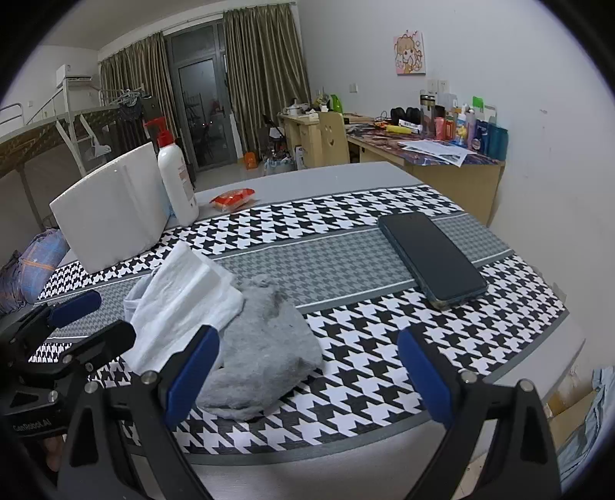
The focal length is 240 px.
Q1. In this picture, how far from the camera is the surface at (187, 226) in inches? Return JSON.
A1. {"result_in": 14.7}

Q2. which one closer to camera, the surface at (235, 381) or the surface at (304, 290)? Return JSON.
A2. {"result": "surface at (235, 381)"}

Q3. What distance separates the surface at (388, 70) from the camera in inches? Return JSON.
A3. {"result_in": 45.8}

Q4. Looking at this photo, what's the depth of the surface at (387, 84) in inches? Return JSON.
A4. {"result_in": 49.3}

